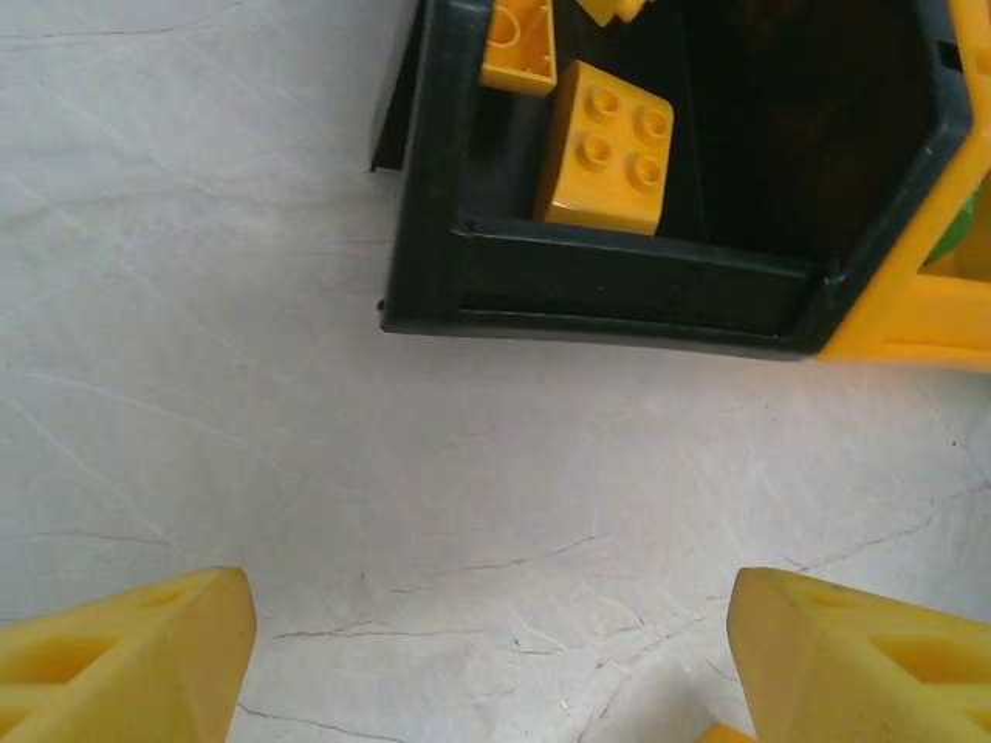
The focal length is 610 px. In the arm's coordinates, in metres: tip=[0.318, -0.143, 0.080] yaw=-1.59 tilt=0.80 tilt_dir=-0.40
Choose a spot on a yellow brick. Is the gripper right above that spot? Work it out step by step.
Yellow brick: at (607, 146)
Where the gripper would land: (400, 581)
Error right in the image ≈ 0.046 m
Error up in the image ≈ 0.113 m
Image right, in the arm's axes = (cos(yaw), sin(yaw)) = (cos(-1.59), sin(-1.59)) = (-0.019, -1.000)
Image up, in the arm's axes = (-sin(yaw), cos(yaw)) = (1.000, -0.019)
Move = error right × image right + error up × image up = 0.046 × (-0.019, -1.000) + 0.113 × (1.000, -0.019) = (0.112, -0.048) m
New position = tip + move = (0.318, -0.143) + (0.112, -0.048) = (0.430, -0.191) m
Distance to move = √(0.112² + (-0.048)²) = 0.122 m
Lined up (within 0.02 m)? 0.122 ≥ 0.02, so no
